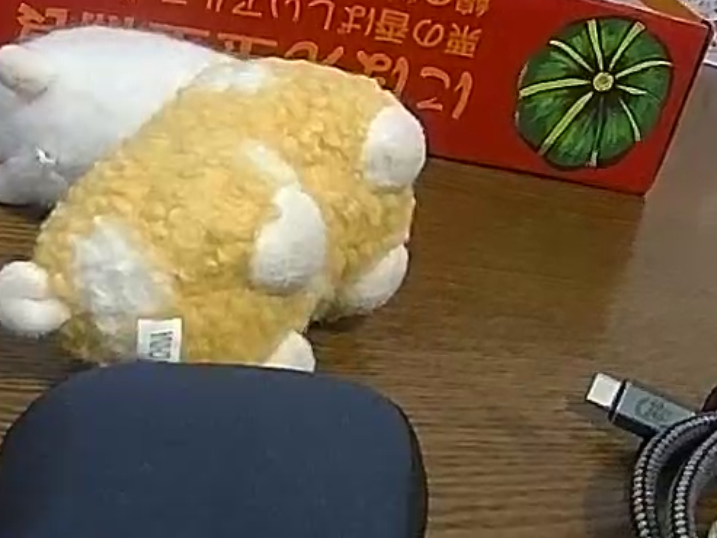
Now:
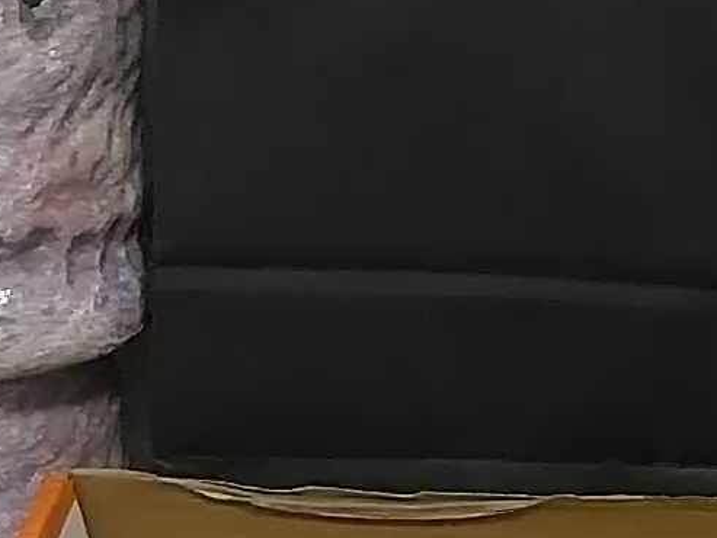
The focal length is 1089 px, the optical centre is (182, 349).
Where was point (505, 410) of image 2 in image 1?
out of view
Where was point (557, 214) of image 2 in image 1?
out of view
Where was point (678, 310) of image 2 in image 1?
out of view
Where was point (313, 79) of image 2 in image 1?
out of view
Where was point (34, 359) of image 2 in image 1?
out of view
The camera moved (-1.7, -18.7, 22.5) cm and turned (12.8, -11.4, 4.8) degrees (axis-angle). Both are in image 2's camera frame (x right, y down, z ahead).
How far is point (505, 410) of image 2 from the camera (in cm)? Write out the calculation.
Same point in image 1: out of view, so can't triangulate
Depth by eye ≈ 33.8 cm
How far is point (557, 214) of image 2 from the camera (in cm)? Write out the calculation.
Same point in image 1: out of view, so can't triangulate
Depth by eye ≈ 31.7 cm
